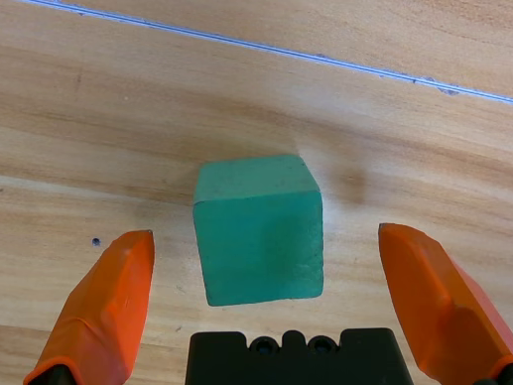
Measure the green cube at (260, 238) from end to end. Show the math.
Actual span ≈ 5.3 cm
Opposite edges: (253, 159), (266, 300)
Span in pixels = √((266 − 253)² + (300 − 159)²) = 142 px
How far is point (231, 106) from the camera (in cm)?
14.6
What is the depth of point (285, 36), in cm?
13.6
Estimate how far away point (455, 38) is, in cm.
13.8
